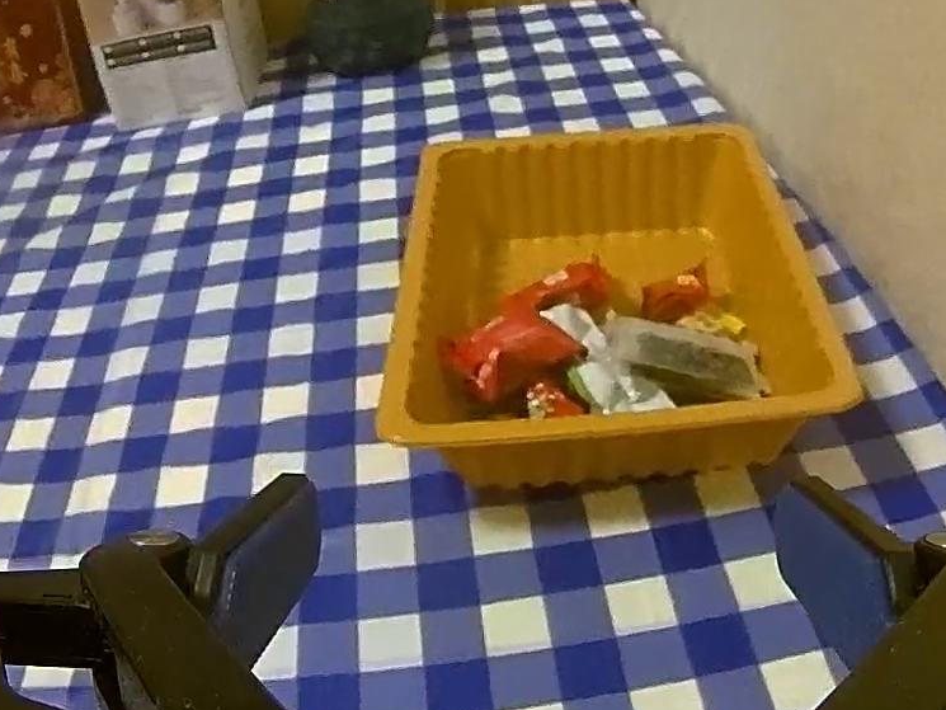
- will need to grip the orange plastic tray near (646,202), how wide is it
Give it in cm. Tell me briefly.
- Something like 21.6 cm.
